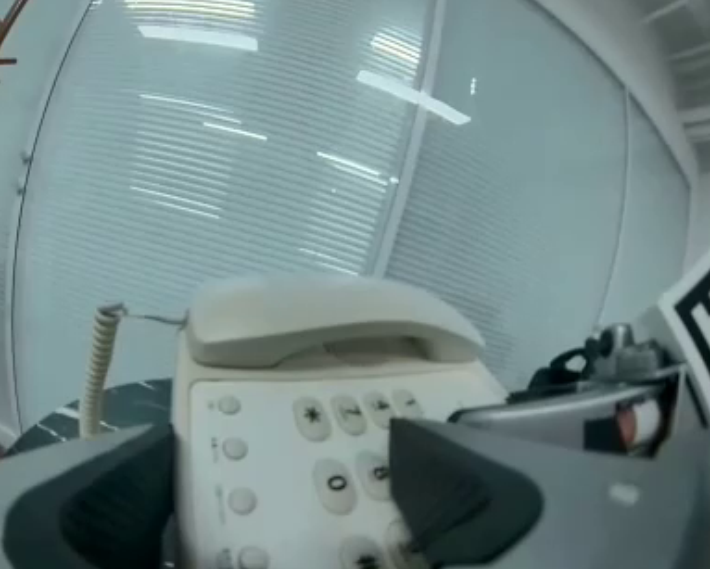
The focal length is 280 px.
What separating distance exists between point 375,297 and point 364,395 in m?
0.04

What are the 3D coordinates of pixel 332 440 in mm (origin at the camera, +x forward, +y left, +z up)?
(97, 6, -58)

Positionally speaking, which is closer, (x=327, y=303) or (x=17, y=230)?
(x=327, y=303)

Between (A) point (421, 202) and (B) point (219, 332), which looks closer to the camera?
(B) point (219, 332)

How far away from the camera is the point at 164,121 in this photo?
1.924 ft

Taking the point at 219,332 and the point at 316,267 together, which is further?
the point at 316,267

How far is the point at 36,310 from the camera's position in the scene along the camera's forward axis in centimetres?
50.6

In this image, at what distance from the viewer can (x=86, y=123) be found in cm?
49.9

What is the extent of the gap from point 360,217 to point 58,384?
113.7 cm

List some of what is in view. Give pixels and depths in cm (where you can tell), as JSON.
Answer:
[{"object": "telephone", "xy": [319, 451], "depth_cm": 9.2}, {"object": "coiled handset cord", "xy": [101, 356]}]

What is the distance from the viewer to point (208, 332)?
0.09 m

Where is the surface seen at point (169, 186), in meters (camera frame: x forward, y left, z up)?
(0.620, 0.485, 0.278)

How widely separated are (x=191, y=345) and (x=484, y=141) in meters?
1.07

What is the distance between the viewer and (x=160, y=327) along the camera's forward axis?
2.145 feet

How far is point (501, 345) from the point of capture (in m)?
1.04

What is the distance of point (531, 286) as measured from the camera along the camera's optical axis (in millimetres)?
1045

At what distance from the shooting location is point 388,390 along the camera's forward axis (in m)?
0.12

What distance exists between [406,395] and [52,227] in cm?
99.5
